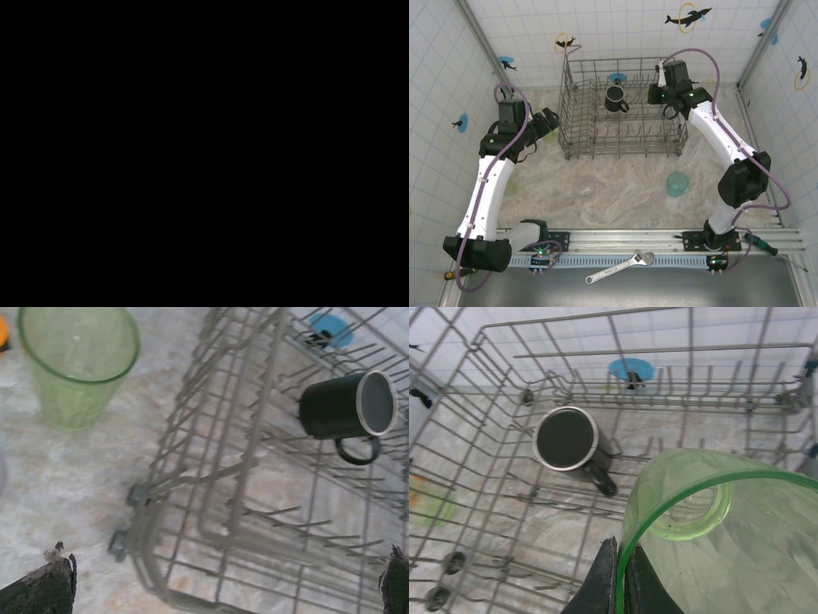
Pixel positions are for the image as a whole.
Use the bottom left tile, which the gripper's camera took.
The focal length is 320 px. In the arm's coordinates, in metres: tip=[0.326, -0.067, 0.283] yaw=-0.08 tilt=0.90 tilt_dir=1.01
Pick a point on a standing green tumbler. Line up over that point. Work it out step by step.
Standing green tumbler: pixel (79, 350)
Going straight down, the gripper lands at: (93, 563)
Offset right in the image ≈ -0.042 m
Offset up in the image ≈ 0.182 m
Image right, in the arm's axes = (cos(yaw), sin(yaw)) = (cos(-0.08), sin(-0.08)) = (0.997, -0.080)
Image up, in the arm's axes = (-sin(yaw), cos(yaw)) = (0.080, 0.997)
Move = offset right * image right + offset up * image up = -0.042 * (0.997, -0.080) + 0.182 * (0.080, 0.997) = (-0.027, 0.185) m
New position = tip + move = (0.326, -0.067) + (-0.027, 0.185) = (0.299, 0.118) m
Distance to move = sqrt((-0.027)^2 + 0.185^2) = 0.187 m
Lined up before moving (within 0.02 m)? 0.187 >= 0.02, so no
